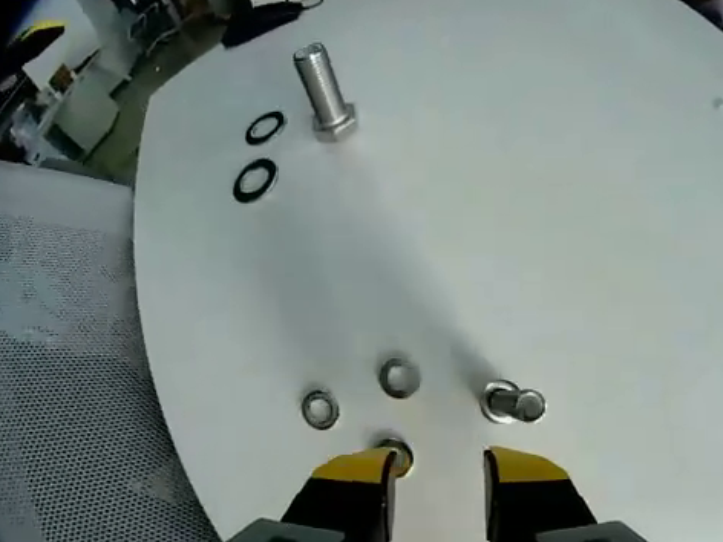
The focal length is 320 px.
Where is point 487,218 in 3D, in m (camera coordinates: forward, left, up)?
(0.158, -0.064, 0.029)

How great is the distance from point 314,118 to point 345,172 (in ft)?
0.21

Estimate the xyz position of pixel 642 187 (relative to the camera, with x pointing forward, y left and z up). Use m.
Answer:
(0.143, -0.171, 0.061)

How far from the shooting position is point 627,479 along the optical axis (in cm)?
9.1

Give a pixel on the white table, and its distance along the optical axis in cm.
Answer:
[601,170], 15.3 cm

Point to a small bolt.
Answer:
[513, 401]

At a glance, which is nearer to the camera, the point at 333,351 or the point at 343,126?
the point at 333,351

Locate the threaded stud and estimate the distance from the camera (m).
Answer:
[322,89], 0.168 m

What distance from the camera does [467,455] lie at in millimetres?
119

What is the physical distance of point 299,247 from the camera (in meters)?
0.18

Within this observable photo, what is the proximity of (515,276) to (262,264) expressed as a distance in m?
0.14

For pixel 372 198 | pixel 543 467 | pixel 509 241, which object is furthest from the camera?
pixel 372 198

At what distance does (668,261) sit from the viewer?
12.3 centimetres

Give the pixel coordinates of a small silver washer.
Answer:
[400, 457]

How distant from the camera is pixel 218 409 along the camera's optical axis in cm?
15.8

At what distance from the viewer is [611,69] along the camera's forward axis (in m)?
0.19

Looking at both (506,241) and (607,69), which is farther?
(607,69)

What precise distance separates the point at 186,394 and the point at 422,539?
15.4 cm

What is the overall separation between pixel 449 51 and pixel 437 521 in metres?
0.32

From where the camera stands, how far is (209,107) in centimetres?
27.2

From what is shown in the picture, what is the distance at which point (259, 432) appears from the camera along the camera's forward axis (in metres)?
0.15
